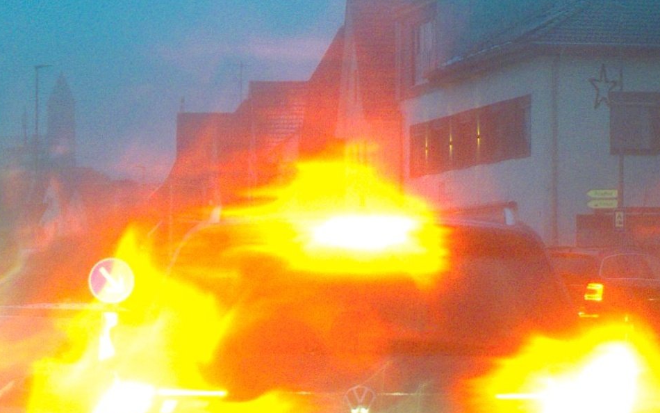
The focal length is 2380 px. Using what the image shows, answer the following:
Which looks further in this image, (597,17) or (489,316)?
(597,17)

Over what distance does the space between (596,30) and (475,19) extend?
9891 millimetres

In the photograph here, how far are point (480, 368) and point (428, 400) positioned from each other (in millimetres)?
191

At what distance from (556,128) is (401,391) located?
59522mm

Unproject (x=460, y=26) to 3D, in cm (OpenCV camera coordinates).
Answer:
(414, -565, 7551)

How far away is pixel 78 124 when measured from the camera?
22.4 m

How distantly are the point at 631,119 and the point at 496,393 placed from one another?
196 feet

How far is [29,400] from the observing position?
72.5 feet

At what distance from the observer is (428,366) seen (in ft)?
23.3

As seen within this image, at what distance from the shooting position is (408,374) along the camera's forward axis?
709 centimetres

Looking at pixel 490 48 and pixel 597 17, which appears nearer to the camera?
pixel 597 17

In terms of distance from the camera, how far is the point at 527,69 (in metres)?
68.6

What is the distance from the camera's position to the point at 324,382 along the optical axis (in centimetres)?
712

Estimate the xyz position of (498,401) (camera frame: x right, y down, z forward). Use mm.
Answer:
(504, 580, 7123)

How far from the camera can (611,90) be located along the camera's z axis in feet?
217

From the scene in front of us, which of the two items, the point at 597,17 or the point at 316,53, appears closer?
the point at 316,53

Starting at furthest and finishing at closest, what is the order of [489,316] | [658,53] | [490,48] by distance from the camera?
[490,48], [658,53], [489,316]

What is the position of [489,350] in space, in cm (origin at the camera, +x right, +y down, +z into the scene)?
(47, 42, 706)

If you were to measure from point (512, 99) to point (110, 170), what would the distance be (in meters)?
49.0

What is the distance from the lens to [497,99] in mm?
71126

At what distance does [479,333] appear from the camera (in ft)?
23.2

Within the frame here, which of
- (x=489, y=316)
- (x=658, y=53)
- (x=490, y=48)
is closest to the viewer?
(x=489, y=316)

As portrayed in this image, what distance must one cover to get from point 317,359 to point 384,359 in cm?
20
